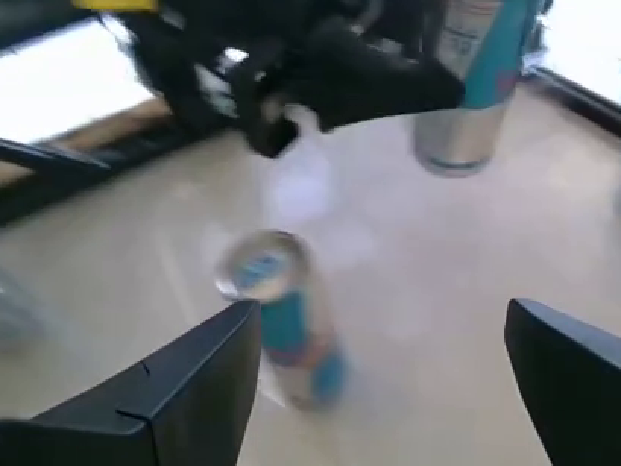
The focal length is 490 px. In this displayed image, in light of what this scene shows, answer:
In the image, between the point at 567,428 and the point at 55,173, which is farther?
the point at 55,173

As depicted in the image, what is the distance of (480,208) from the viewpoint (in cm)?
45.6

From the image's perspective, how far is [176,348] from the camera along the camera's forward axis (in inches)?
3.20

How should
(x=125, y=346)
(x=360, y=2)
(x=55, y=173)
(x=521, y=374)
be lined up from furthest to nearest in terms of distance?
(x=55, y=173) > (x=125, y=346) > (x=360, y=2) > (x=521, y=374)

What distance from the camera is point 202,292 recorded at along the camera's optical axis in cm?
45.8

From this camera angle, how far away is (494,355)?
13.87 inches

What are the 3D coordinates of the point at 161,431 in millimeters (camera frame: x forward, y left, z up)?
(62, 18, -25)

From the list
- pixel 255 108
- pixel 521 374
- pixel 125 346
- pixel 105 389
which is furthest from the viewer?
pixel 125 346

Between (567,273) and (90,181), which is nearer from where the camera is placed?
(567,273)

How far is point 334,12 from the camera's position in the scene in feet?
0.90

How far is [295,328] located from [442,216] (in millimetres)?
233

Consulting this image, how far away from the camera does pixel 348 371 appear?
1.215 feet

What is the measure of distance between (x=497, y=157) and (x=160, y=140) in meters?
0.40

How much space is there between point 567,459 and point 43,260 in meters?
0.56

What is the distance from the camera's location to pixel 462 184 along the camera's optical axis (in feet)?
1.58

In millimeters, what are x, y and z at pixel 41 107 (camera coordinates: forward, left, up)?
(809, 427, 201)

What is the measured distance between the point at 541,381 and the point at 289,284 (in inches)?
7.35

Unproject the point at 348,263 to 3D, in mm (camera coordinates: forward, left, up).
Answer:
(443, -35, -27)

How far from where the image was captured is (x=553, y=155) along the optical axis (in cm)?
48.2

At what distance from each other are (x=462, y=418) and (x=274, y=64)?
256 millimetres

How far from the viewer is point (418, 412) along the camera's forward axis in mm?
337

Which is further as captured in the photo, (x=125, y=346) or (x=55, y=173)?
(x=55, y=173)

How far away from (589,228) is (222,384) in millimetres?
418
